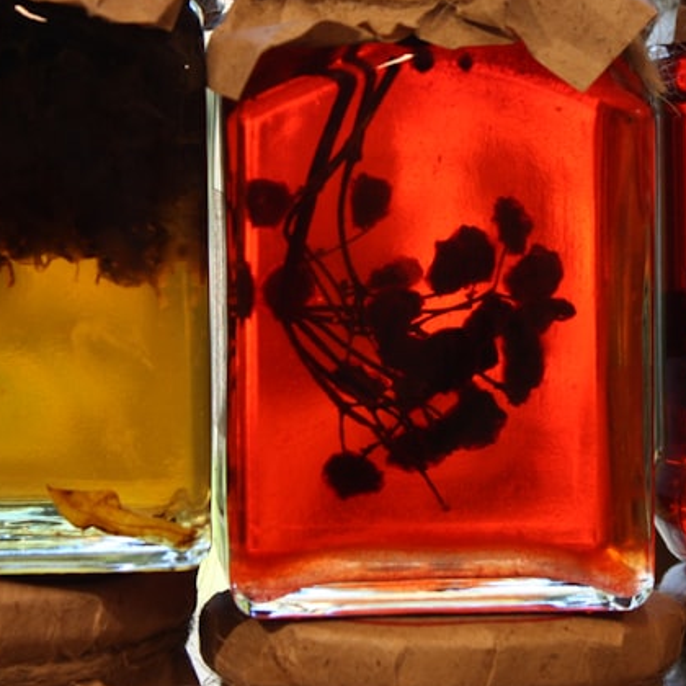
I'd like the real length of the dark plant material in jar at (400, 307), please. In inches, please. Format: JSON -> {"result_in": 2.7}
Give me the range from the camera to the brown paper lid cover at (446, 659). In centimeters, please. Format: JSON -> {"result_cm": 43.7}
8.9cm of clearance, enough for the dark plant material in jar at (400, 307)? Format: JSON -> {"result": true}
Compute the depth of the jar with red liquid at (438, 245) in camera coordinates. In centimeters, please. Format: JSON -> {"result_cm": 43.9}
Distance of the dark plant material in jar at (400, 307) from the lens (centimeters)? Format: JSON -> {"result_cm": 43.9}
